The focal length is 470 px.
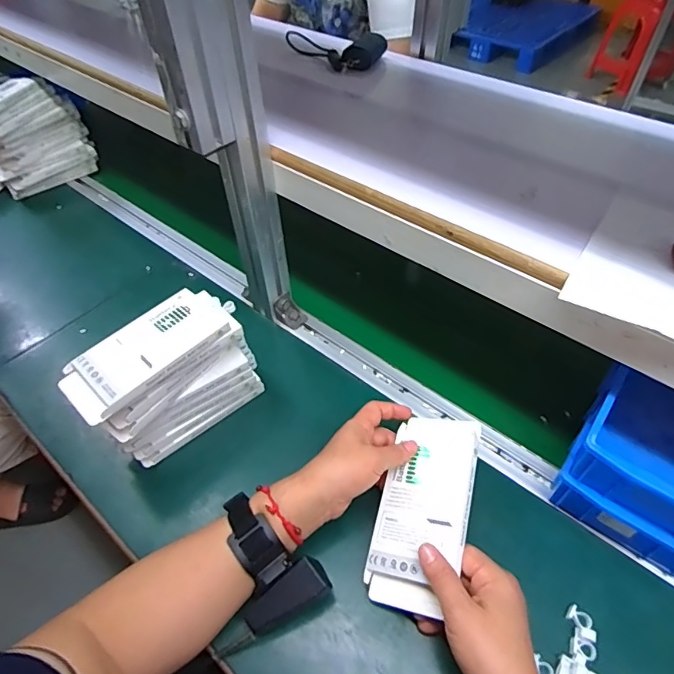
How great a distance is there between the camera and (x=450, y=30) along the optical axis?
0.62 metres

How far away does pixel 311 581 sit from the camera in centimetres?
38.2

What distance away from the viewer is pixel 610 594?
0.41 meters

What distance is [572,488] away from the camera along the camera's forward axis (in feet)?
1.38

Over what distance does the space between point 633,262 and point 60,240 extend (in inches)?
31.44

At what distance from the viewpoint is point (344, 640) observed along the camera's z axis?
0.39 metres

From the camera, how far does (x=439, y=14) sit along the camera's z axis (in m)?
0.59

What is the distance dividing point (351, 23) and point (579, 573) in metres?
1.16

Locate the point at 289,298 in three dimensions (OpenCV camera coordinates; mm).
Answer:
(-64, -51, 625)

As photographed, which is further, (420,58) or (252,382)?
(420,58)

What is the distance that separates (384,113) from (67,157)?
1.870ft

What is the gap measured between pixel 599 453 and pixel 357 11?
1090 mm

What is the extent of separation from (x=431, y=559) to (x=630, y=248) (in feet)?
0.96

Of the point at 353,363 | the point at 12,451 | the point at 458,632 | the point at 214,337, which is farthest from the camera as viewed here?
the point at 12,451

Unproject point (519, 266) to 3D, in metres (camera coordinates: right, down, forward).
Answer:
(0.145, -0.055, 0.371)

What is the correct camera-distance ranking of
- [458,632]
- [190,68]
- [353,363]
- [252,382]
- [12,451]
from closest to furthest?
[458,632], [190,68], [252,382], [353,363], [12,451]

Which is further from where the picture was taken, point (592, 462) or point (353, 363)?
point (353, 363)

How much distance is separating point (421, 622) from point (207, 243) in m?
0.98

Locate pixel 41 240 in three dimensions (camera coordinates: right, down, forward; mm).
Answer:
(-486, -159, 772)

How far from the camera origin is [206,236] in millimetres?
1155

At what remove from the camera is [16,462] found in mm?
1061

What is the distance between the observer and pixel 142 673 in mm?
354

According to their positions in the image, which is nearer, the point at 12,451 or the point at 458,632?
the point at 458,632
